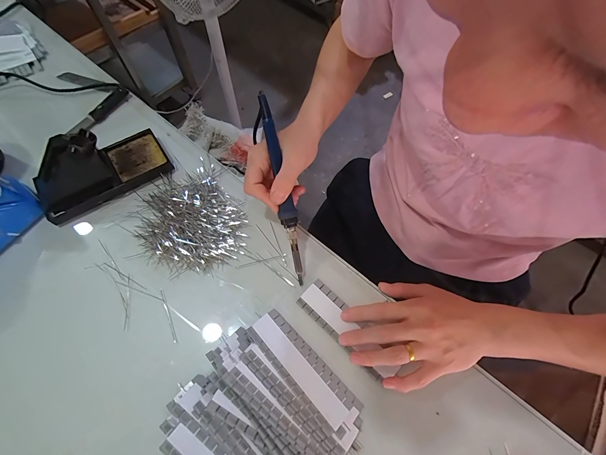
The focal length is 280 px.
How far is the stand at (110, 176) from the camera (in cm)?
35.9
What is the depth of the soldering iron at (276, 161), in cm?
32.0
